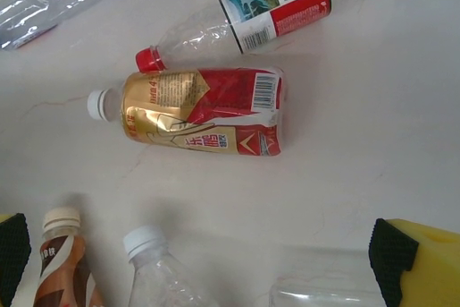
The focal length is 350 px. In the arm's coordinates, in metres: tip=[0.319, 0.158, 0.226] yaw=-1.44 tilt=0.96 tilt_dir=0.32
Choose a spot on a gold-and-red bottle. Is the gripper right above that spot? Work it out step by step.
Gold-and-red bottle: pixel (201, 114)
Going straight down, the gripper lands at: (264, 268)
Error right in the picture ≈ -0.037 m
Error up in the picture ≈ 0.111 m
Picture right, in the arm's axes = (cos(yaw), sin(yaw)) = (cos(-1.44), sin(-1.44)) = (0.130, -0.991)
Picture up, in the arm's axes = (-sin(yaw), cos(yaw)) = (0.991, 0.130)
Move = error right · picture right + error up · picture up = -0.037 · (0.130, -0.991) + 0.111 · (0.991, 0.130) = (0.105, 0.051) m
Target = tip + move = (0.319, 0.158) + (0.105, 0.051) = (0.424, 0.209) m
Distance to move = √(0.105² + 0.051²) = 0.117 m
Lined up (within 0.02 m)? 0.117 ≥ 0.02, so no
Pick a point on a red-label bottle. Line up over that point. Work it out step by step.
Red-label bottle: pixel (268, 10)
Going straight down, the gripper lands at: (264, 268)
Error right in the picture ≈ 0.024 m
Error up in the picture ≈ 0.206 m
Picture right, in the arm's axes = (cos(yaw), sin(yaw)) = (cos(-1.44), sin(-1.44)) = (0.130, -0.991)
Picture up, in the arm's axes = (-sin(yaw), cos(yaw)) = (0.991, 0.130)
Move = error right · picture right + error up · picture up = 0.024 · (0.130, -0.991) + 0.206 · (0.991, 0.130) = (0.207, 0.003) m
Target = tip + move = (0.319, 0.158) + (0.207, 0.003) = (0.526, 0.161) m
Distance to move = √(0.207² + 0.003²) = 0.207 m
Lined up already (within 0.02 m)? 0.207 ≥ 0.02, so no
